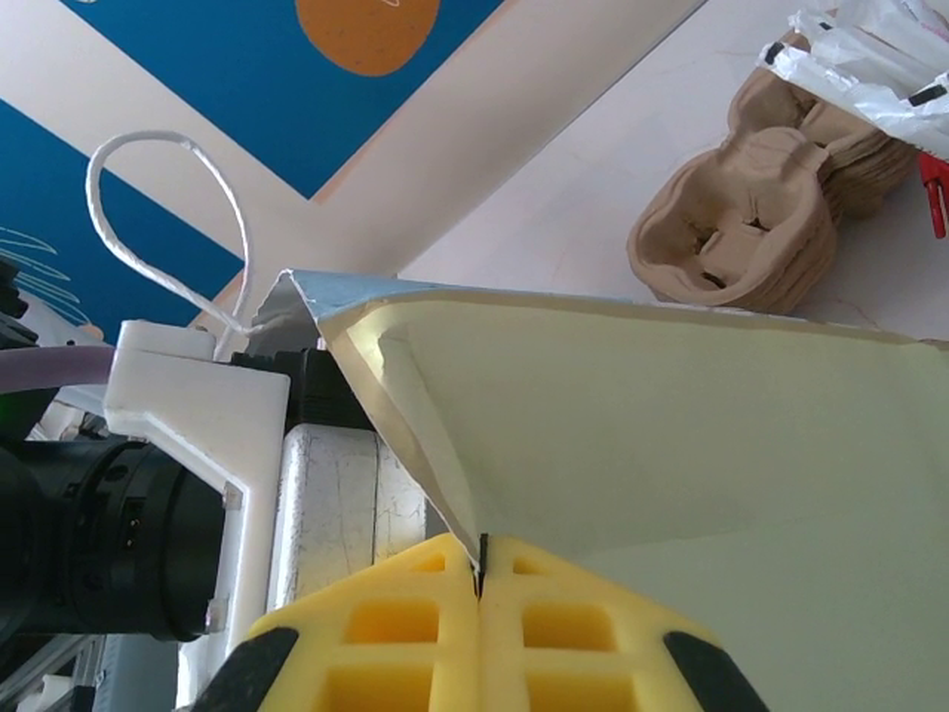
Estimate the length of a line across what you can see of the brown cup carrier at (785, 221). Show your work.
Real span ≈ 10.6 cm
Opposite edges: (701, 155), (831, 258)
Span in pixels = √((831 − 701)² + (258 − 155)²) = 166 px
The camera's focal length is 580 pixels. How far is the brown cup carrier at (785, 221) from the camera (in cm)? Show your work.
Distance = focal length × real span / span in pixels = 580 × 10.6 / 166 = 37.0 cm
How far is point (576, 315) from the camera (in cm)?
13.4
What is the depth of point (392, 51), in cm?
66.0
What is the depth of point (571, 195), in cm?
61.7
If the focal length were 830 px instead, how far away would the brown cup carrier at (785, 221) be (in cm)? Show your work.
Distance = focal length × real span / span in pixels = 830 × 10.6 / 166 = 53.0 cm
